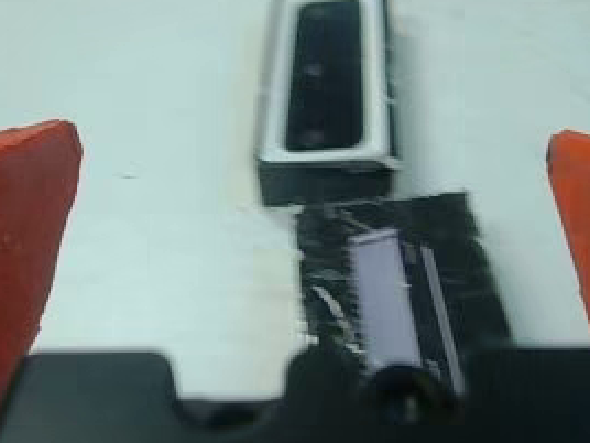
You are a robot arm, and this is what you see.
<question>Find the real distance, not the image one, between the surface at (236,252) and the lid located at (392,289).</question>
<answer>Around 6.4 cm, point to point.</answer>
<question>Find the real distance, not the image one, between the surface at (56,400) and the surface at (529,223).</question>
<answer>Around 19.0 cm, point to point.</answer>
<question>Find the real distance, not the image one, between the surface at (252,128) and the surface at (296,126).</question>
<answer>Around 3.7 cm, point to point.</answer>
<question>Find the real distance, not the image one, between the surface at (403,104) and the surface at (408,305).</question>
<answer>Around 11.2 cm, point to point.</answer>
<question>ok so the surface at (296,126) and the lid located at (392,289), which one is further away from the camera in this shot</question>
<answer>It would be the surface at (296,126).</answer>
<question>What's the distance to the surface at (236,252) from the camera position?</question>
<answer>Depth: 22.1 cm.</answer>
